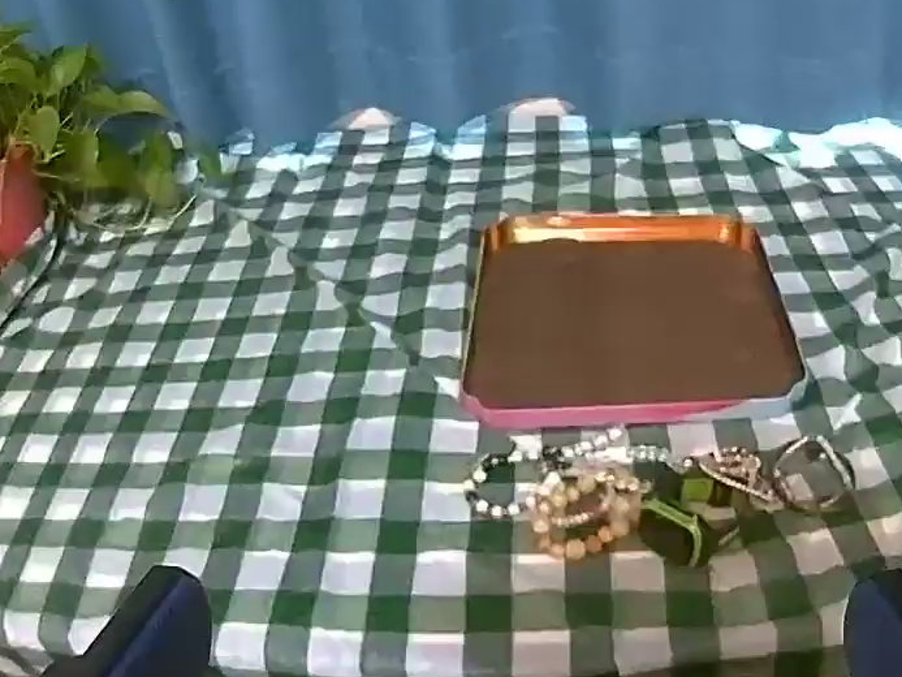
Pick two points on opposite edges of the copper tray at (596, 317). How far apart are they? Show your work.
True span: about 26.3 cm
Edges: (467, 325), (784, 310)
Apparent span = sqrt((784 - 467)^2 + (325 - 310)^2) = 317 px
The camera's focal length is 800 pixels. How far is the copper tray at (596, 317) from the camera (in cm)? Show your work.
Distance from the camera = focal length * true span / apparent span = 800 * 26.3 / 317 = 66.4 cm
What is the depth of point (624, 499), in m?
0.50
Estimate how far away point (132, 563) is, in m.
0.48
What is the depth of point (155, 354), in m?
0.65
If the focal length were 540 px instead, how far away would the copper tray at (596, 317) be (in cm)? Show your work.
Distance from the camera = focal length * true span / apparent span = 540 * 26.3 / 317 = 44.8 cm
